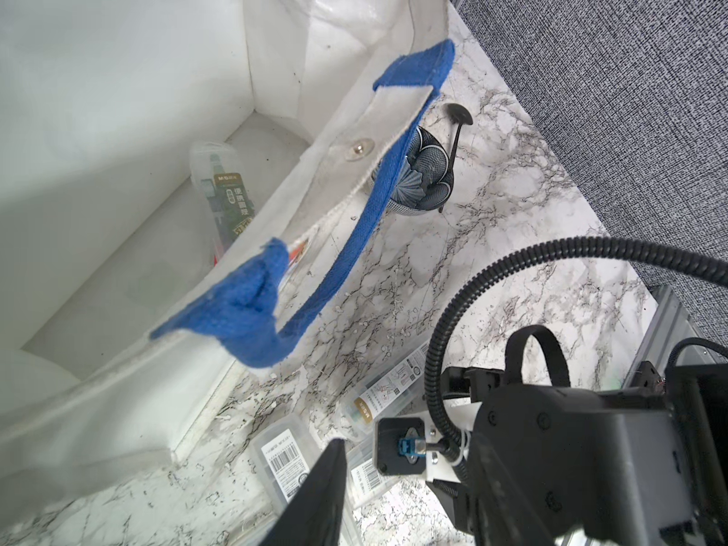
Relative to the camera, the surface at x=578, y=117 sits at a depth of 56.1 centimeters.
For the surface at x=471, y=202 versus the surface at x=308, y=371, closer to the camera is the surface at x=308, y=371.
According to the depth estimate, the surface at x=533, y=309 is 41.8 centimeters from the camera.
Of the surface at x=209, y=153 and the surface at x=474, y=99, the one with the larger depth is the surface at x=474, y=99.
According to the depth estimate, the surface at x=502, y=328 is 39.0 centimeters from the camera.
